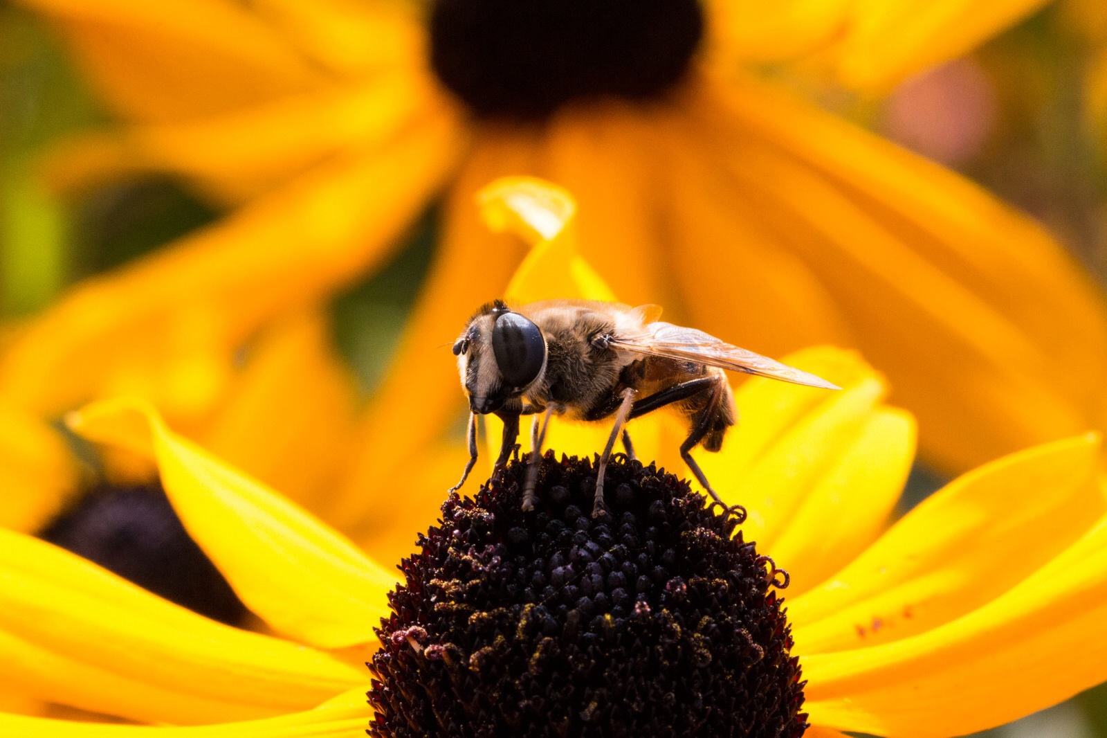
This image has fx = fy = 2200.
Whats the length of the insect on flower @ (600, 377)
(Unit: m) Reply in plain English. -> close to 0.014 m
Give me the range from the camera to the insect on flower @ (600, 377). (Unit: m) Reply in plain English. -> Roughly 0.079 m from the viewpoint.
